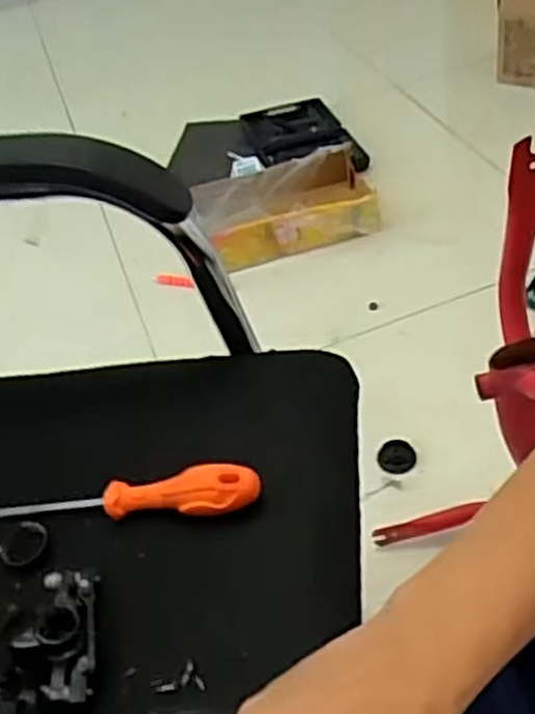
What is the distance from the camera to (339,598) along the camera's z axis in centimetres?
47.7

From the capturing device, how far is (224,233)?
1.390 meters

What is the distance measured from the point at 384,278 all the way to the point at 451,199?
0.308 meters

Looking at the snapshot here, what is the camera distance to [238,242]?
1.418 m

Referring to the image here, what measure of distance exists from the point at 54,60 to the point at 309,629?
2.413 metres

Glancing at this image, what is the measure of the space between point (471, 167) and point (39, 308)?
999 millimetres

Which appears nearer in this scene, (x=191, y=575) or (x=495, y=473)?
(x=191, y=575)

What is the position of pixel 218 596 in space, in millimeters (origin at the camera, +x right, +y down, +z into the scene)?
(-29, 146, 490)

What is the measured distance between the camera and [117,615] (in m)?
0.499

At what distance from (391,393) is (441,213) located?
0.520m

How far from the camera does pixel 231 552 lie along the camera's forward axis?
0.508 m

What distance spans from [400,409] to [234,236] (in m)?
0.436

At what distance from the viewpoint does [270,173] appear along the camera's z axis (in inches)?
58.67

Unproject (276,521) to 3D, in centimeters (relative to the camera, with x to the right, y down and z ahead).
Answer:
(0.6, 10.7, 51.9)

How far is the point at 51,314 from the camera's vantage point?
68.45 inches

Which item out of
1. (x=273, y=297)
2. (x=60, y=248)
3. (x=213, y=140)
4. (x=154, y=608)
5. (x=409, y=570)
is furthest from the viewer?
(x=213, y=140)

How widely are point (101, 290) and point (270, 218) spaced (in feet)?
1.610

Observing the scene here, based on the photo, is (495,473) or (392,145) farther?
(392,145)

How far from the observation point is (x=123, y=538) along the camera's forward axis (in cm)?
53.7

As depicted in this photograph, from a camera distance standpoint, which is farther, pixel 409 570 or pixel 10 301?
pixel 10 301

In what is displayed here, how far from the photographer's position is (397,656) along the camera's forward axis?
0.328 meters

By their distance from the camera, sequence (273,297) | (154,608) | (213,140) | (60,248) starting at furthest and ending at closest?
(213,140) > (60,248) > (273,297) > (154,608)

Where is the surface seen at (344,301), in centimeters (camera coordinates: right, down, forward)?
(13.3, -9.6, 134.6)
